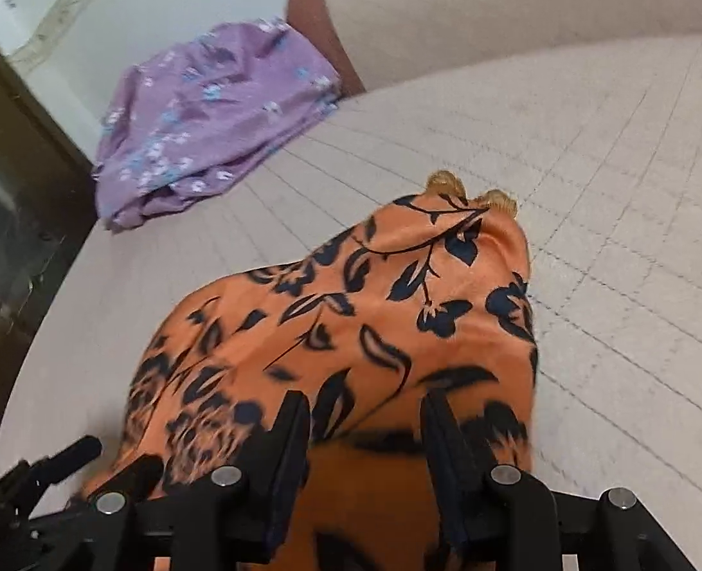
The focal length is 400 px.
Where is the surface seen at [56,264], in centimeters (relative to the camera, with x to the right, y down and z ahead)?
(-85.4, -6.6, 91.6)

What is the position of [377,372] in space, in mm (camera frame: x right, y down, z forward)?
(12, 38, 171)

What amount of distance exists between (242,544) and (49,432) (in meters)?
0.449

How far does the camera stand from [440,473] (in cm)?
8.5

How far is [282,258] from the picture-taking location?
0.334 metres

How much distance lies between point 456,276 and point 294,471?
0.127m

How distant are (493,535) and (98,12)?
48.27 inches

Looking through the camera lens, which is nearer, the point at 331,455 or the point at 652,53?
the point at 331,455

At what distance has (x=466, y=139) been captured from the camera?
0.332 metres

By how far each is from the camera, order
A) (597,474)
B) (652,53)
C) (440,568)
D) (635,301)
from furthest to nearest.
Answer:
(652,53), (635,301), (597,474), (440,568)

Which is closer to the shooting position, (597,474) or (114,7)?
(597,474)

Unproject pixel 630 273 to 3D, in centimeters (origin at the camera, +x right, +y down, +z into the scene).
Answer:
(16.2, -0.8, 18.9)

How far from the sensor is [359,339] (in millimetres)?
190

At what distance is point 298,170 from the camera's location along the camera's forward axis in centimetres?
43.0

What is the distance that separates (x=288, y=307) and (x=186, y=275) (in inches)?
8.58

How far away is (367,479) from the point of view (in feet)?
0.440

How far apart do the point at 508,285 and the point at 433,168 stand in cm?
17.9

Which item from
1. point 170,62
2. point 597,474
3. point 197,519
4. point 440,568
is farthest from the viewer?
point 170,62

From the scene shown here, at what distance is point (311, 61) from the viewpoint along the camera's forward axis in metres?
0.495

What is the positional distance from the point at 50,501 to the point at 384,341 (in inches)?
14.94

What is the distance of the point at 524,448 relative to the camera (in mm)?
126

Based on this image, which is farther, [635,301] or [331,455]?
[635,301]

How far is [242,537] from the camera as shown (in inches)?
2.44
